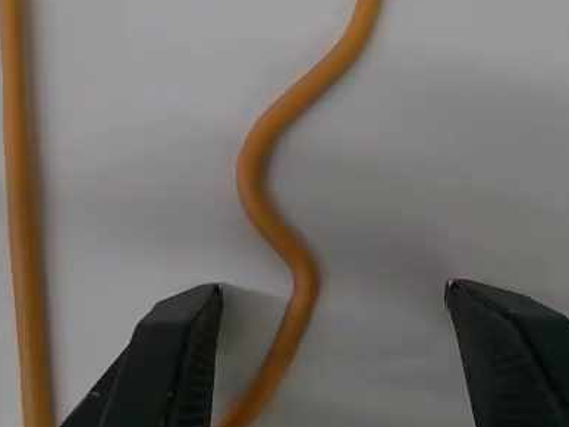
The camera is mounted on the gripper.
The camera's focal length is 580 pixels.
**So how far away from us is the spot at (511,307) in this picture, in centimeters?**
8.1 centimeters

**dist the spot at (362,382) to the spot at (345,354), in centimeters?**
0.6 centimeters

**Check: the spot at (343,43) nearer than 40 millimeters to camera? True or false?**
false

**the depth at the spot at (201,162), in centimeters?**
10.1 centimeters

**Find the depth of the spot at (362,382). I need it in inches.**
3.9 inches

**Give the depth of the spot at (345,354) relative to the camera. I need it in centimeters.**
10.0 centimeters

